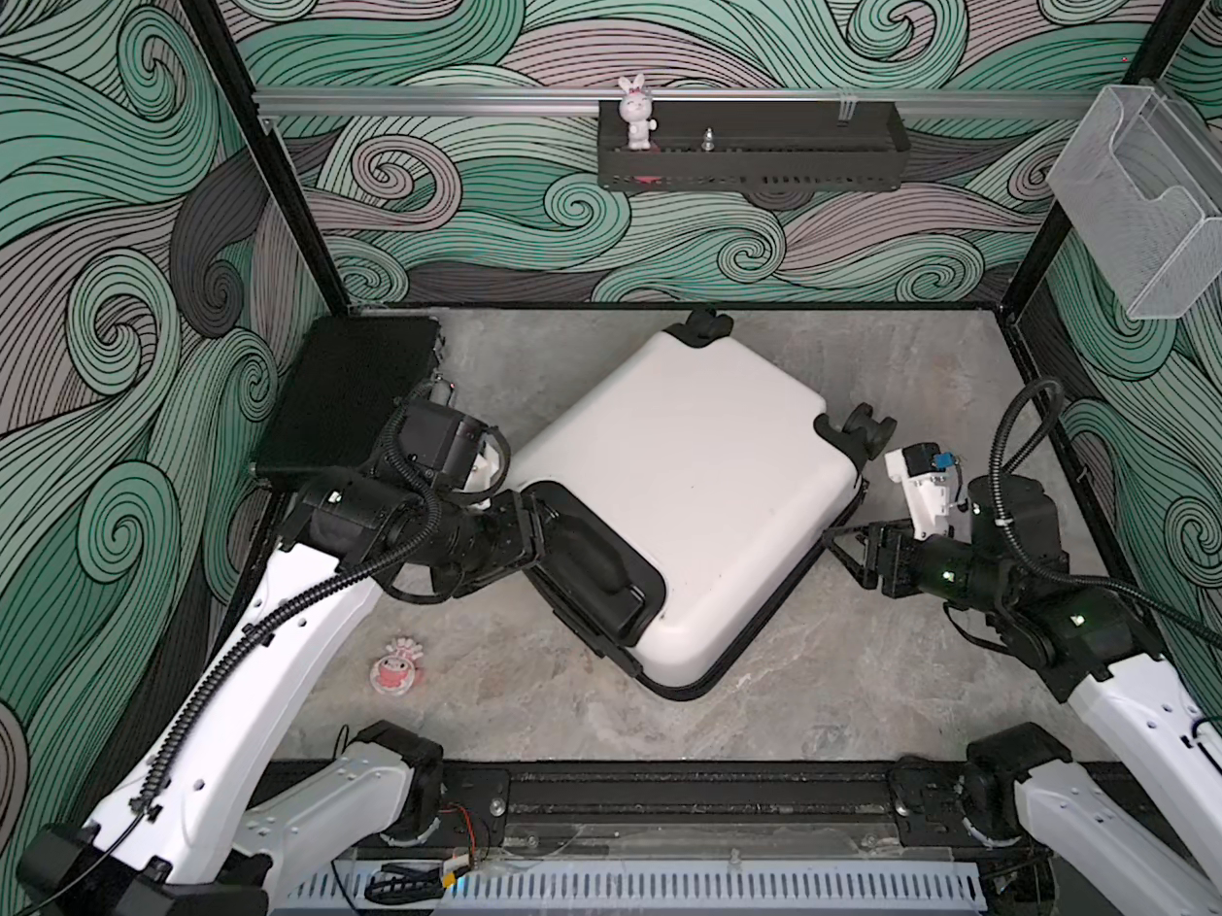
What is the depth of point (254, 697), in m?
0.411
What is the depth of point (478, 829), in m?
0.729
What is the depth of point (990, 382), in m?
1.135
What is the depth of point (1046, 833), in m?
0.604
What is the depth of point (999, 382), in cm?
113.6
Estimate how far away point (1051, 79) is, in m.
0.964
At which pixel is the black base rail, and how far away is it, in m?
(490, 804), 0.744 m
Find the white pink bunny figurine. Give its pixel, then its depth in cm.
(635, 103), 90.1 cm
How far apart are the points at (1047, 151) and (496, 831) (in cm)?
114.1
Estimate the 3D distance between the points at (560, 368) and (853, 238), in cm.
53.3
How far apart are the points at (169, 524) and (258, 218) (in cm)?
44.6
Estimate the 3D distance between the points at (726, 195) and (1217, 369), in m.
0.693
